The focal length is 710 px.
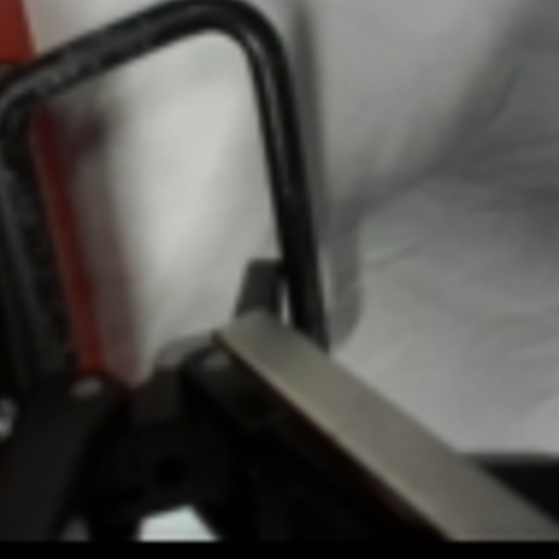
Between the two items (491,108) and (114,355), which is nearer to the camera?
(491,108)

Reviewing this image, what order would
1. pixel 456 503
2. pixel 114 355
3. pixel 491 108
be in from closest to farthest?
pixel 456 503, pixel 491 108, pixel 114 355

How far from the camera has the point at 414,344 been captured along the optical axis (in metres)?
0.18

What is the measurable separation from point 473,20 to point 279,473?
0.348ft

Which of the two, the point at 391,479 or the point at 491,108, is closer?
the point at 391,479

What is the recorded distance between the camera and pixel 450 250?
0.17 m

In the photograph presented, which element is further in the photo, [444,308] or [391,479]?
[444,308]

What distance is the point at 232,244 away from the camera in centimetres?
18.1

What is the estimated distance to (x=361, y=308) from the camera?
182mm

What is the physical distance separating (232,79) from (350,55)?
2.8 cm

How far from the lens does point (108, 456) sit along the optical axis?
0.341 feet

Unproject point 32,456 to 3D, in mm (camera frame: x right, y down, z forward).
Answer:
(-30, 21, 94)

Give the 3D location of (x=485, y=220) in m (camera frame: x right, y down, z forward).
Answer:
(0.049, -0.014, 0.167)

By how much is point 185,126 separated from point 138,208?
0.03 metres

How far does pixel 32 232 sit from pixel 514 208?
0.349 ft

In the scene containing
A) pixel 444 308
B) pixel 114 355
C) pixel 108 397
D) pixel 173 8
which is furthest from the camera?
pixel 114 355

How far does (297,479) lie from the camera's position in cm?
9.5

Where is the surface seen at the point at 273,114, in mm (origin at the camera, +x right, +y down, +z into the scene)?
(-1, -32, 136)

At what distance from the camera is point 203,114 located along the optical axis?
168 millimetres

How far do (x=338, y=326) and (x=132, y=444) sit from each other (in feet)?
0.29

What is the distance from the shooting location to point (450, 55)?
0.503ft

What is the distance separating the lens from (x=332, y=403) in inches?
3.64

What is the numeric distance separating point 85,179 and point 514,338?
115mm
